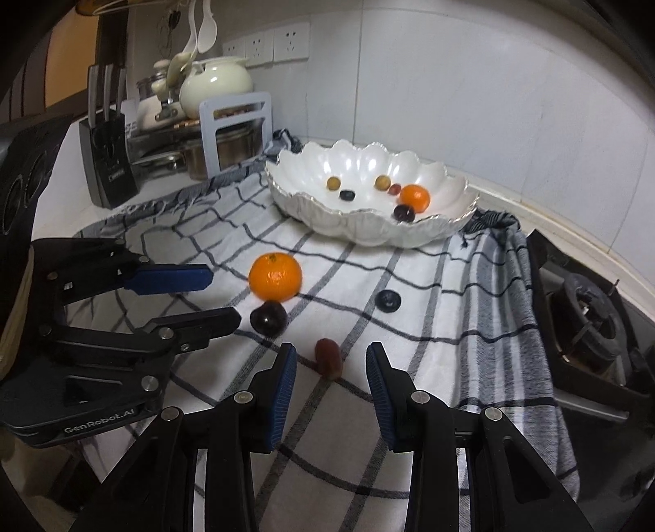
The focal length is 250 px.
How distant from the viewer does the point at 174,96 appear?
38.6 centimetres

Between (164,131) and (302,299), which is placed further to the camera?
(164,131)

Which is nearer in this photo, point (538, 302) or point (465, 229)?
point (538, 302)

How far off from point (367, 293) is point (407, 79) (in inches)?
15.35

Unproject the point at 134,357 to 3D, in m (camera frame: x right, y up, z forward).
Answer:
(-0.080, -0.031, 0.076)

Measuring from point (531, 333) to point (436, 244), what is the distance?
0.567 feet

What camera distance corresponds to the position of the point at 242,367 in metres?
0.174

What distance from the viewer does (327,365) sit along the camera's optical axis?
169 mm

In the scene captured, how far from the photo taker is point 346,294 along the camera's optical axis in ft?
0.769

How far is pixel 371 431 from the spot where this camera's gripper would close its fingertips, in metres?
0.069

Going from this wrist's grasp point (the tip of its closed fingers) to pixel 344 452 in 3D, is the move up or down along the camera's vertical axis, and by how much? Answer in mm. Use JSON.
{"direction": "down", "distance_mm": 72}

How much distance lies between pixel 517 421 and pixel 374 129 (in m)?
0.492

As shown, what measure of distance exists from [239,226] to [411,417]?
306mm

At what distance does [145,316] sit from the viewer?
0.197 meters

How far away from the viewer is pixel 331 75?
1.223 ft

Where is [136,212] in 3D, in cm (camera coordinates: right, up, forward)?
(-34.3, 12.1, 33.7)

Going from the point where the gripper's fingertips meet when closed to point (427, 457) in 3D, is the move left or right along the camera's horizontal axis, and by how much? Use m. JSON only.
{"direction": "right", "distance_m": 0.024}

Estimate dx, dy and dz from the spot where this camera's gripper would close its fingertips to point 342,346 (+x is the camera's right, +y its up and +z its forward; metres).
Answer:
(0.008, -0.014, 0.065)

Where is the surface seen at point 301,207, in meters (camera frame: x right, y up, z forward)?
(-0.029, 0.073, 0.243)

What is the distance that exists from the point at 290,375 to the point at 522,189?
0.486 meters

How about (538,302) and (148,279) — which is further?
(538,302)

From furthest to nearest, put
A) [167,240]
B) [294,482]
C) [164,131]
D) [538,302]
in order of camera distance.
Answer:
1. [164,131]
2. [167,240]
3. [538,302]
4. [294,482]

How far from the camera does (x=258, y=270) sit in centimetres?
20.9

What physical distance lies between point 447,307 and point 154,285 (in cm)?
23.9

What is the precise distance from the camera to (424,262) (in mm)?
274

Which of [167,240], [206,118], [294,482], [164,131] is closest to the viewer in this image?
[294,482]

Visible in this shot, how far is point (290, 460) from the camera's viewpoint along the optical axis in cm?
12.7
